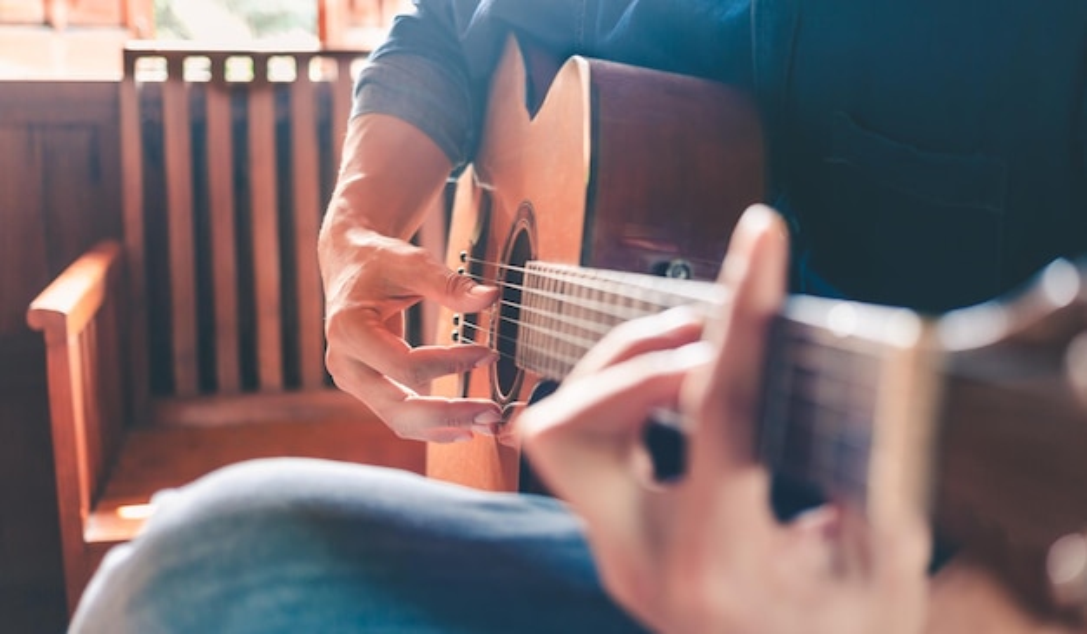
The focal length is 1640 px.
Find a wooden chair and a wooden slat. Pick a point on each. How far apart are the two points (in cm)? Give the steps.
Wooden chair: pixel (200, 292), depth ≈ 231.5 cm
Wooden slat: pixel (132, 235), depth ≈ 222.6 cm
Gap across the image ≈ 10.6 cm
Depth gap = 231.5 − 222.6 = 8.9 cm
Distance = √(gap across the image² + depth gap²) = √(10.6² + 8.9²) = 13.8 cm
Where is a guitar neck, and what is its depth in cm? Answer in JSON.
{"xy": [804, 381], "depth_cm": 95.3}
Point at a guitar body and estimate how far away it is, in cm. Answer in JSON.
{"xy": [587, 204], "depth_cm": 137.1}
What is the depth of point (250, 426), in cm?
223.1
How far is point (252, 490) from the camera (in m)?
1.11
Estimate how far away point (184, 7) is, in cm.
291.9
